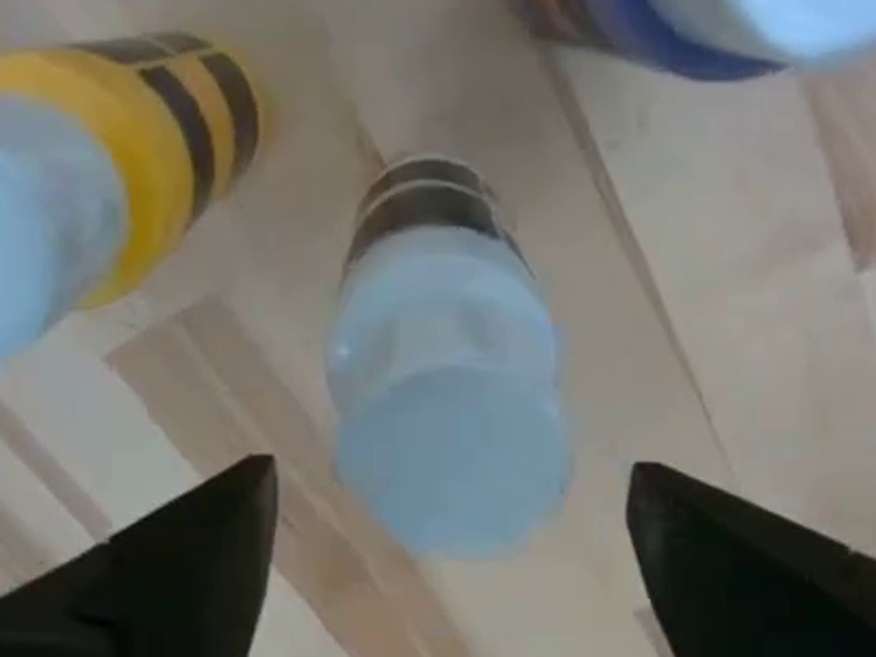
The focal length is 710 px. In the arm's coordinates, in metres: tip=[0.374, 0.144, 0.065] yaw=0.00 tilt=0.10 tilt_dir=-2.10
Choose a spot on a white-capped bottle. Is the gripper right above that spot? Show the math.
White-capped bottle: at (445, 387)
Spot straight below the gripper: (452, 311)
Offset right in the picture ≈ -0.004 m
Offset up in the picture ≈ 0.029 m (measured parallel to the ground, though from here the point appears below the landing spot)
Picture right, in the arm's axes = (cos(yaw), sin(yaw)) = (cos(0.00), sin(0.00)) = (1.000, 0.000)
Picture up, in the arm's axes = (-sin(yaw), cos(yaw)) = (0.000, 1.000)
Move = offset right × picture right + offset up × picture up = -0.004 × (1.000, 0.000) + 0.029 × (0.000, 1.000) = (-0.004, 0.029) m
Target = tip + move = (0.374, 0.144) + (-0.004, 0.029) = (0.370, 0.173) m
Length of the move = √((-0.004)² + 0.029²) = 0.029 m
Lined up (within 0.02 m)? 0.029 ≥ 0.02, so no
